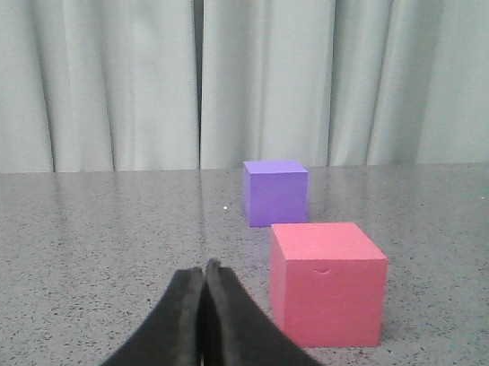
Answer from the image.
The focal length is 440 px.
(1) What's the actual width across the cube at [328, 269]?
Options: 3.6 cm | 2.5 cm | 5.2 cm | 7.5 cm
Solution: 7.5 cm
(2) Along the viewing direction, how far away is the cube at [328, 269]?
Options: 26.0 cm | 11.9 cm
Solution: 26.0 cm
